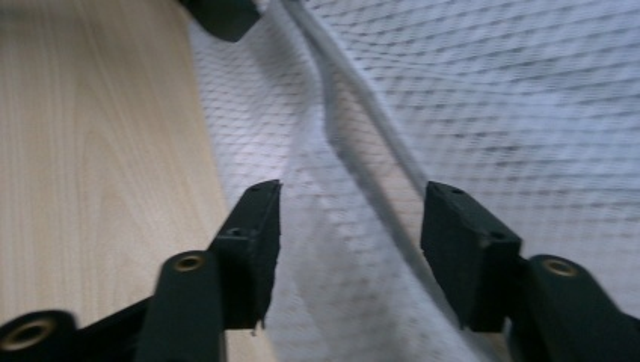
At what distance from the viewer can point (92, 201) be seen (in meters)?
0.16

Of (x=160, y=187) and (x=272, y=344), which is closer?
(x=272, y=344)

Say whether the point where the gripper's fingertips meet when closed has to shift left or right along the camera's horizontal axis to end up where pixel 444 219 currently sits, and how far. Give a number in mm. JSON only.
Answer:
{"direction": "right", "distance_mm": 23}

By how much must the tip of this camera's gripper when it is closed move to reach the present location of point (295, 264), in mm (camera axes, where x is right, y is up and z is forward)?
(-18, -26, 13)

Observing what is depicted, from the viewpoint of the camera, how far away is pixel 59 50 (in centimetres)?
20.8

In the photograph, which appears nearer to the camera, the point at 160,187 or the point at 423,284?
the point at 423,284

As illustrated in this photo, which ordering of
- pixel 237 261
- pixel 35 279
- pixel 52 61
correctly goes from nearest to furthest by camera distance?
1. pixel 237 261
2. pixel 35 279
3. pixel 52 61

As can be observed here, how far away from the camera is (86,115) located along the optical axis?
0.18 m

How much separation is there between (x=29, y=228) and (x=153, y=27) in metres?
0.14

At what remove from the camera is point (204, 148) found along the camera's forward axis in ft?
0.55

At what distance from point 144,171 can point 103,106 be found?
0.06 m

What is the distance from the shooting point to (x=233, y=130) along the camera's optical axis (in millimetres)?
170

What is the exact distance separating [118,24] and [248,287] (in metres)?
0.23

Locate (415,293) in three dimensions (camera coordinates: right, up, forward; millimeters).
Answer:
(34, -40, 115)

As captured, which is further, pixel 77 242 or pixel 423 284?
pixel 77 242

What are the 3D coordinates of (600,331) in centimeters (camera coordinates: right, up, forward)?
(4.2, -2.3, 4.9)

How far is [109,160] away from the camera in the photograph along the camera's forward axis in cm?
16.8

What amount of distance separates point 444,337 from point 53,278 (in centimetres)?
16.0

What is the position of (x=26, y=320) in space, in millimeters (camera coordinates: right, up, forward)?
(-50, -24, 56)

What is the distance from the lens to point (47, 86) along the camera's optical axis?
19.5cm

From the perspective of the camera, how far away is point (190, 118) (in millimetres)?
177

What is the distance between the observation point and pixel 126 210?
155mm

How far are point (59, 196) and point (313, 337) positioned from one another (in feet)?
0.46

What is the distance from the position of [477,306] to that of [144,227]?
14.0 cm

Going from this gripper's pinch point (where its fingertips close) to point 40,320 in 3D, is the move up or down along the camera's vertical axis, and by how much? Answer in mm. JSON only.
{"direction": "down", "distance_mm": 17}

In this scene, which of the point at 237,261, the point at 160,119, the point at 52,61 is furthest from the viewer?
the point at 52,61

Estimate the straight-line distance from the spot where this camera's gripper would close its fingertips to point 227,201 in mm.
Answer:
66
